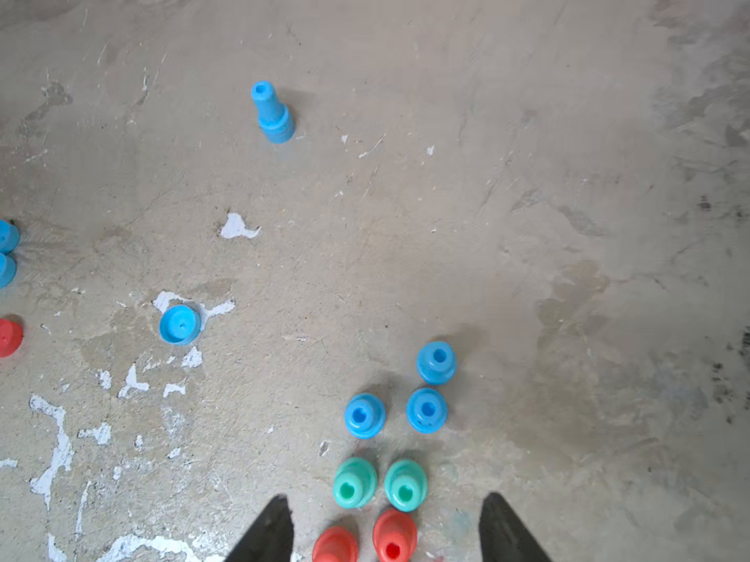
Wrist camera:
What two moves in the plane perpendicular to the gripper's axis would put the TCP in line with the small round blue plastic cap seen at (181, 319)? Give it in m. 0.149 to the left / 0.031 down
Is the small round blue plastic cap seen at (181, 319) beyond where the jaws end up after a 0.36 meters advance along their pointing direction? No.
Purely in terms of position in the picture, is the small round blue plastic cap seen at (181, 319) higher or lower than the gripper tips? Higher.
